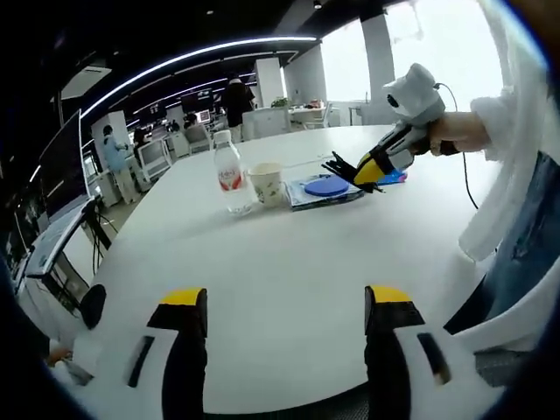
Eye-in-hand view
Drawing a vertical line through the blue disc, how many of the bottle @ <232, 179> and the blue disc lie strictly to its right in the picture: none or one? None.
If a laser pointer held at the bottle @ <232, 179> put its dot on the blue disc, in which direction across the image was it shining, left or right? Right.
